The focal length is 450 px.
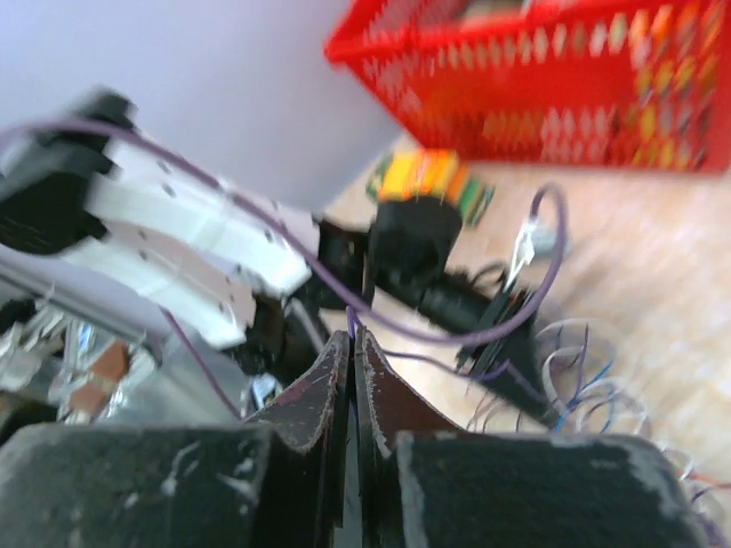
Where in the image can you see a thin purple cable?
[350,321]

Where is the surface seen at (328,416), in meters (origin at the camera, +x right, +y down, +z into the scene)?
(-0.007, 0.025, 0.080)

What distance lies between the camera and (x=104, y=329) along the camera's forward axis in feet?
2.58

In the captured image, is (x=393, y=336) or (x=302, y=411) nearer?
(x=302, y=411)

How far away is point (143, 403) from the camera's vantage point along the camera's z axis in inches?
31.72

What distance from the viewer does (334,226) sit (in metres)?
0.43

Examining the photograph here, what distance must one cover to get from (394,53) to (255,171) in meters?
0.37

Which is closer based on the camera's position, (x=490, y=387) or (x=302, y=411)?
(x=302, y=411)

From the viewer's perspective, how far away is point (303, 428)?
2.85 inches

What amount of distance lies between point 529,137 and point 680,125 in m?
0.16

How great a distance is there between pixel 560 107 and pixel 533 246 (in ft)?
0.54

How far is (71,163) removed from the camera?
0.30 meters

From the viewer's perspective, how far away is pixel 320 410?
83mm

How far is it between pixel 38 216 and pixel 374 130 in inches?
23.87

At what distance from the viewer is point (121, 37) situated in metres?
0.59

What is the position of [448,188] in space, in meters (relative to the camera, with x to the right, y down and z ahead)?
(0.109, -0.117, 0.590)

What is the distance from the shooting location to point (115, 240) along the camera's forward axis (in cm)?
37.8

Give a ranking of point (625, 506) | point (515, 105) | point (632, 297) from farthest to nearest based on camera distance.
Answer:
point (515, 105), point (632, 297), point (625, 506)
